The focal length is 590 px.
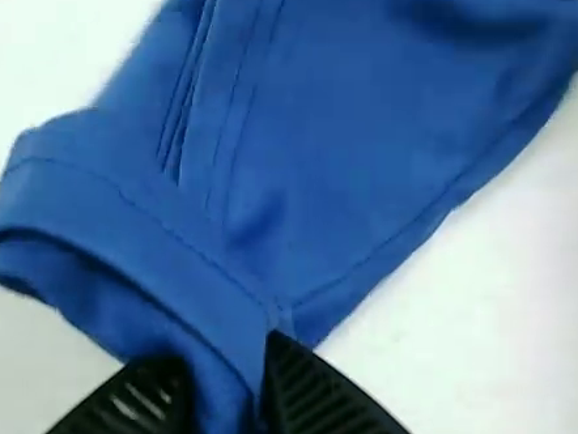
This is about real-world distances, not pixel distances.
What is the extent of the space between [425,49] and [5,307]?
0.188 meters

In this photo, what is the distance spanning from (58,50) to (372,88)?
0.111m

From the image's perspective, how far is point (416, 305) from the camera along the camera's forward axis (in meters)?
0.225

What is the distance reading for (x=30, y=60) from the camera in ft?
0.696

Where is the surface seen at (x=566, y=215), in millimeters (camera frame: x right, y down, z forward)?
(98, 0, 214)

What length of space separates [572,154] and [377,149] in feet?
0.221

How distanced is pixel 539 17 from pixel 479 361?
12.3 cm

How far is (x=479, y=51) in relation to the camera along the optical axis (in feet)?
0.659

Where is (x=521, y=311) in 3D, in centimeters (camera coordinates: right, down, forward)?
(8.6, 3.5, 22.3)

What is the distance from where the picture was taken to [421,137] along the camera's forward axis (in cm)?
20.4

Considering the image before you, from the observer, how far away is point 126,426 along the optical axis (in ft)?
0.305

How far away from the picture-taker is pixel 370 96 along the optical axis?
7.99 inches

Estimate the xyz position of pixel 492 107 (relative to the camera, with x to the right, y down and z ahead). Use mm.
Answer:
(67, -36, 202)

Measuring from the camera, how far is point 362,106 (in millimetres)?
203

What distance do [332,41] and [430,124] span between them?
4.3cm

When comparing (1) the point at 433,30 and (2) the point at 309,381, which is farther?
(1) the point at 433,30

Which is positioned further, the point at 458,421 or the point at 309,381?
the point at 458,421

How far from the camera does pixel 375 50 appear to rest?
201 mm

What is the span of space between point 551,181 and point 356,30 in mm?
85

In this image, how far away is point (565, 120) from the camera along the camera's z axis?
207 mm

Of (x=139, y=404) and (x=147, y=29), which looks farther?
(x=147, y=29)
